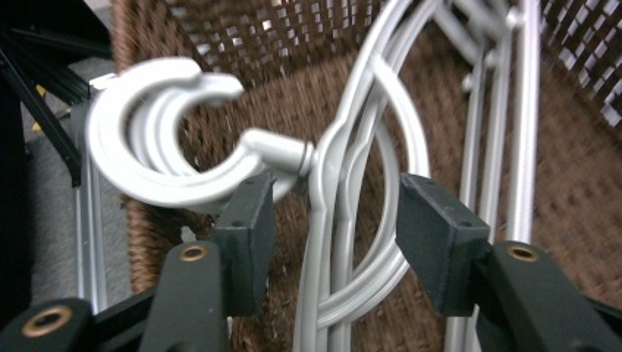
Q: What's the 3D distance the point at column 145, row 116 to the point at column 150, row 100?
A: Roughly 0.3 inches
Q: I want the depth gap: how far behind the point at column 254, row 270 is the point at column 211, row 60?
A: Roughly 6.8 inches
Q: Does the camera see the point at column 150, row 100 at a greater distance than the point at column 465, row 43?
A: Nope
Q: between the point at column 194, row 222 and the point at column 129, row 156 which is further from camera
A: The point at column 194, row 222
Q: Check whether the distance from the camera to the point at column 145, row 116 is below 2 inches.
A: Nope
